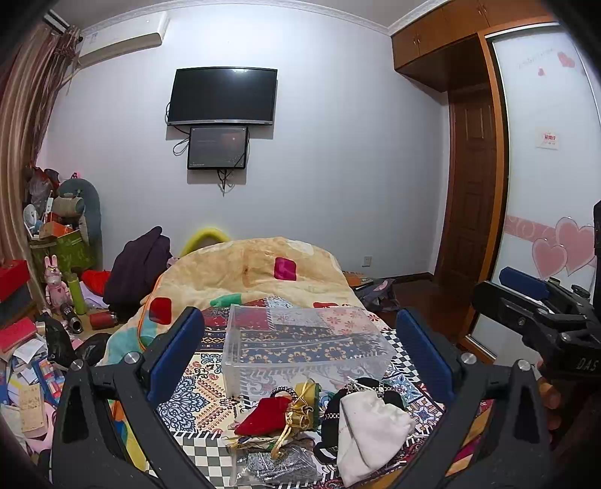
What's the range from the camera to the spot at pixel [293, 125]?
around 1.51 meters

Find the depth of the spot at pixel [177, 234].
around 1.49 meters

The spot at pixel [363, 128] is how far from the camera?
around 1.65 meters

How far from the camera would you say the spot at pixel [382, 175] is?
around 1.80 meters

